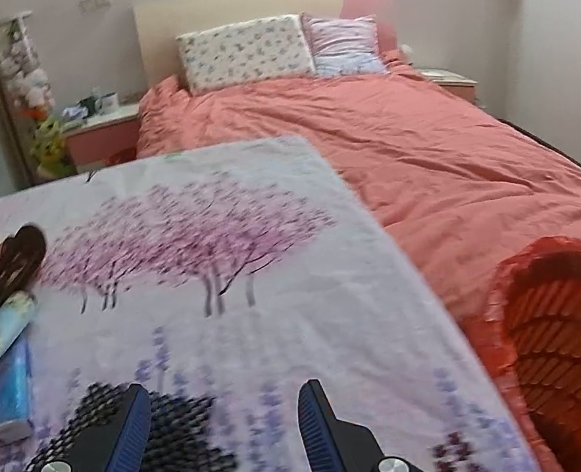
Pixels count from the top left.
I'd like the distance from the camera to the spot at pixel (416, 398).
Around 0.19 m
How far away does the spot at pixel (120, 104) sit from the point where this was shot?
Around 2.07 m
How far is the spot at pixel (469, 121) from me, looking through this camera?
Around 1.45 m
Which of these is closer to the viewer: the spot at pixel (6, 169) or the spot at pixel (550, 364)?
The spot at pixel (550, 364)
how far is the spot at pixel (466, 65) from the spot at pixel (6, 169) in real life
Around 3.08 m
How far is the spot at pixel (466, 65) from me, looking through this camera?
Around 2.59 m
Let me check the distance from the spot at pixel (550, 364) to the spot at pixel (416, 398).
Around 0.29 m
